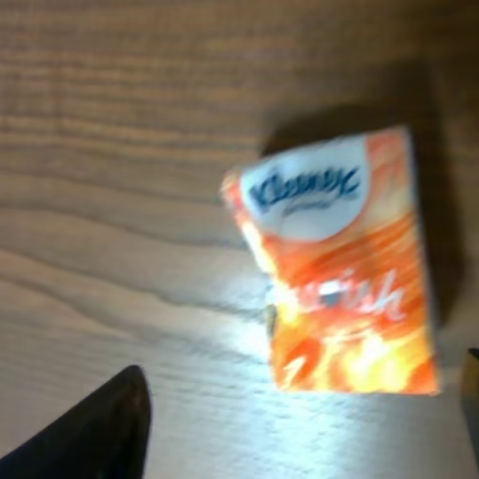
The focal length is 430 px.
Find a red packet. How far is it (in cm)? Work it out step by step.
Position in the image: (321, 201)
Edge pixels: (313, 145), (346, 390)
Size in the image = √((346 − 313)² + (390 − 145)²) = 247 px
Actual size ≈ 7.0 cm
Depth = focal length × actual size ÷ size in the image = 430 × 7.0 ÷ 247 = 12.2 cm
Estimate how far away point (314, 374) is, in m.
0.13
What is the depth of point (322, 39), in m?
0.13
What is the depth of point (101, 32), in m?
0.15
